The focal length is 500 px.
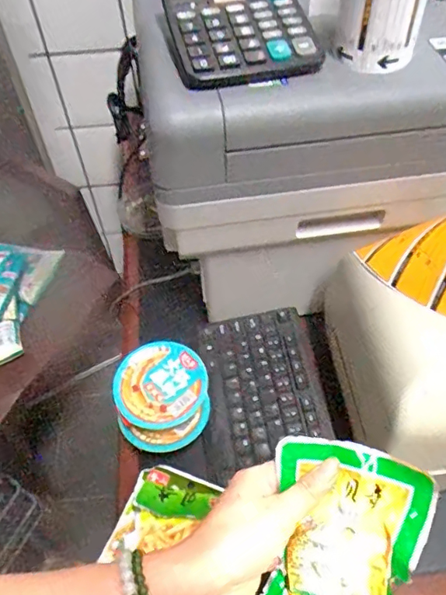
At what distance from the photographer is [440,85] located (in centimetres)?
42.5

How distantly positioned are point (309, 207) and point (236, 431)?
0.808 ft

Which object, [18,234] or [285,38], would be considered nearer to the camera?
[285,38]

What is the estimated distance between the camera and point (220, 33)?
0.42 meters

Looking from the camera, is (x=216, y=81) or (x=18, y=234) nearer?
(x=216, y=81)

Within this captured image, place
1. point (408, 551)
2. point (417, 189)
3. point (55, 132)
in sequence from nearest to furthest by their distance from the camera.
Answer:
1. point (408, 551)
2. point (417, 189)
3. point (55, 132)

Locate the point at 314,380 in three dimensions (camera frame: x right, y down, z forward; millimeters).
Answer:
(102, 93, 557)

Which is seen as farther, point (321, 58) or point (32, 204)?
point (32, 204)

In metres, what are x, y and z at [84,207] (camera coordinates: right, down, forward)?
(-0.342, -0.222, 1.257)

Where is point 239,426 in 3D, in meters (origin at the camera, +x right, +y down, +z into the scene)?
(0.018, 0.139, 0.539)

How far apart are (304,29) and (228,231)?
0.601 ft

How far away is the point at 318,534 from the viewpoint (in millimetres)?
317

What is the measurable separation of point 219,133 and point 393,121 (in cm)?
15.1

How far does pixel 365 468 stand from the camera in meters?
0.32

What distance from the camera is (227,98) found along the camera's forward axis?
405 mm

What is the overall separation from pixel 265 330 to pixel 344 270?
0.14 metres

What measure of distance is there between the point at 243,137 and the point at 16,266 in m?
0.86

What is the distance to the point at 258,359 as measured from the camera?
0.58 metres

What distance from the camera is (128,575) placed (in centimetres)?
27.2

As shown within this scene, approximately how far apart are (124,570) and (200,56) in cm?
37.2

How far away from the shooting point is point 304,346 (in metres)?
0.59

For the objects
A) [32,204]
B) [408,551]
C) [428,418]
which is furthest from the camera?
[32,204]

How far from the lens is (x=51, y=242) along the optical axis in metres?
1.31
